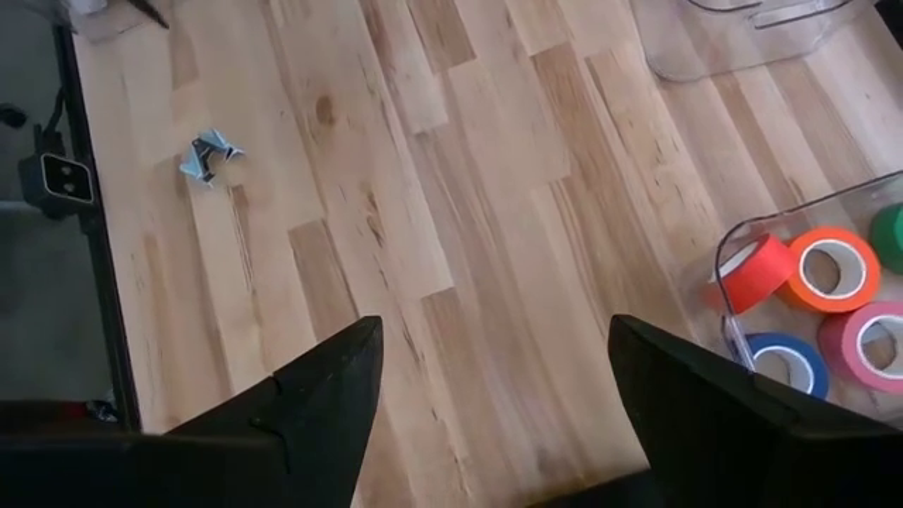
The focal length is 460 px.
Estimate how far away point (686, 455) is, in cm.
7.7
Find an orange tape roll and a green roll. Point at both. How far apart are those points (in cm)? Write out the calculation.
Orange tape roll: at (835, 242), depth ≈ 32.7 cm
Green roll: at (882, 227), depth ≈ 33.6 cm
Gap in the image plane ≈ 4.4 cm
Depth gap = 33.6 - 32.7 = 0.9 cm
Straight-line distance = √(gap in the image plane² + depth gap²) = √(4.4² + 0.9²) = 4.5 cm
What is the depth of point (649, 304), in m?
0.366
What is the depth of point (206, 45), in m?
0.473
